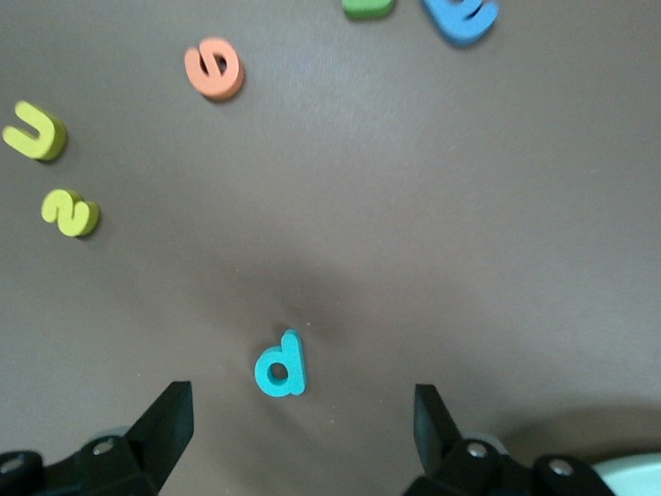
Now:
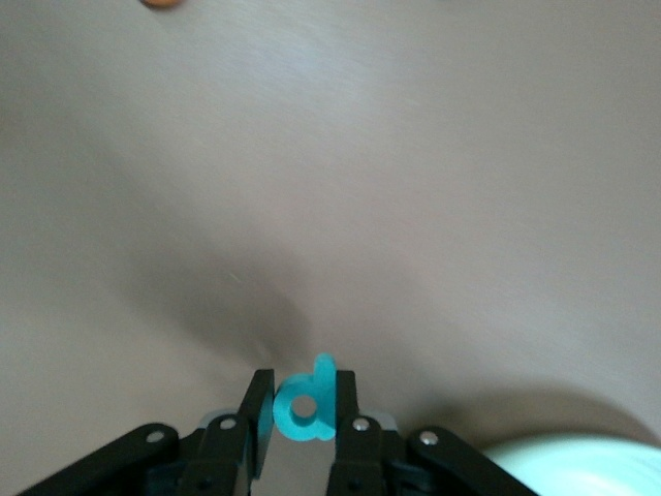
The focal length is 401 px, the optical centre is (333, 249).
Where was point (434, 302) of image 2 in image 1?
[500, 328]
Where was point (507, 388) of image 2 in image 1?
[587, 405]
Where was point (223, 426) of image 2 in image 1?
on the gripper
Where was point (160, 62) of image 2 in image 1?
[226, 147]
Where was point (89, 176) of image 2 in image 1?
[179, 251]
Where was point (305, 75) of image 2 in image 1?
[352, 138]
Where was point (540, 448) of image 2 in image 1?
[633, 466]
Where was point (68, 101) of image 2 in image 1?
[156, 192]
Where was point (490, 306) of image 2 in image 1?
[557, 326]
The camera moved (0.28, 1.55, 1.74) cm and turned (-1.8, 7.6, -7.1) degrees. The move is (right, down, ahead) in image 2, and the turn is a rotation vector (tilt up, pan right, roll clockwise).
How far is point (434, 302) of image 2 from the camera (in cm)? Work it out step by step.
Match in image 1: (500, 328)
Lens distortion: small
Without the rotation = (500, 328) rotated by (1.8, -7.6, 7.1) degrees = (430, 328)
Disparity in y = 328 - 302 = 26 px
Pixels from centre = 328 - 249 = 79 px
Depth = (focal length * move down - pixels from centre * move ahead) / disparity = (401 * 1.55 - 79 * 1.74) / 26 = (621.55 - 137.46) / 26 = 484.09 / 26 = 18.6 cm
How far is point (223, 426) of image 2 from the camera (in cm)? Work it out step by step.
Match in image 1: it moves with the camera, so can't triangulate
Depth ≈ 11.6 cm
